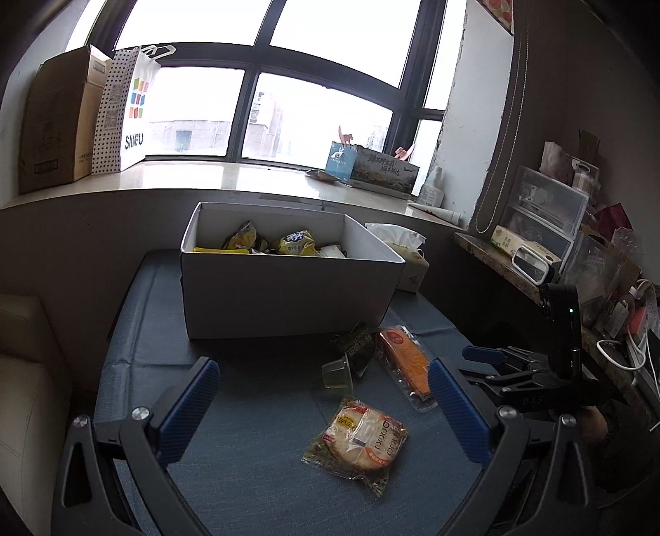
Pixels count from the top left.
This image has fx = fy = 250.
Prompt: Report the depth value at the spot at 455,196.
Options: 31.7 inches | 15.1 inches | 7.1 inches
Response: 31.7 inches

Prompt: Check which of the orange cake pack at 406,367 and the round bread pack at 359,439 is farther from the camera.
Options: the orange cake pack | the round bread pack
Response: the orange cake pack

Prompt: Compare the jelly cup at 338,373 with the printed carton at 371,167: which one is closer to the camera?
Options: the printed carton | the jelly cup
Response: the jelly cup

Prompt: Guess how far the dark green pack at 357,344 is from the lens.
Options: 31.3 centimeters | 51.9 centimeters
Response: 31.3 centimeters

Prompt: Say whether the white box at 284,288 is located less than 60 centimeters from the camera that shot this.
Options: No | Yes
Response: Yes

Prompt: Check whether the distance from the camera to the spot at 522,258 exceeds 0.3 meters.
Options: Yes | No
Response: Yes

